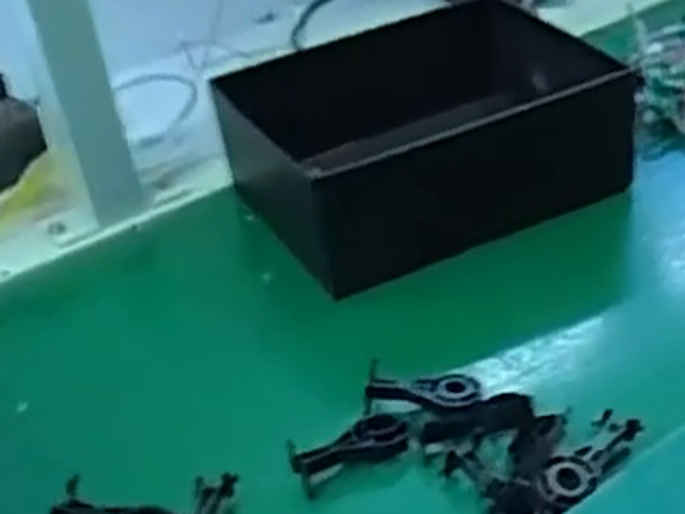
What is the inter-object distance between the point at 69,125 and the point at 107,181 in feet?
0.147

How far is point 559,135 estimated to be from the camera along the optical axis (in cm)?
67.9

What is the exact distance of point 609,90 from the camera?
2.237ft

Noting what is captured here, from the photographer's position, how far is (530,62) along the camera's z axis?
80.8cm

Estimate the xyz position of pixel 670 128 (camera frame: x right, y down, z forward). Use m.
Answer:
(0.239, -0.094, 0.791)

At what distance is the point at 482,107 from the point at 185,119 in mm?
229

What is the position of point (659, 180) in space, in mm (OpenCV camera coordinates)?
(216, -53, 736)

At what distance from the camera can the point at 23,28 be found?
0.715m

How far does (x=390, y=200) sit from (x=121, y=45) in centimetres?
53.0

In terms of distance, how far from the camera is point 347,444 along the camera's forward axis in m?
0.538

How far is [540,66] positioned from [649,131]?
0.308 ft

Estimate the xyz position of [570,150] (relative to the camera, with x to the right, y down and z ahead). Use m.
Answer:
(0.144, -0.067, 0.689)

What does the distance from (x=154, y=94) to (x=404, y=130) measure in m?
0.191

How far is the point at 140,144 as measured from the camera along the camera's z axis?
0.885 m

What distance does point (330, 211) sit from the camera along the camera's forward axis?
66.6 cm

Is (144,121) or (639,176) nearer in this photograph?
(639,176)

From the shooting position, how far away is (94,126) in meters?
0.747

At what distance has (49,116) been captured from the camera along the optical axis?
0.767 meters

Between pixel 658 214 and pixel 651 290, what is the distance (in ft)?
0.298
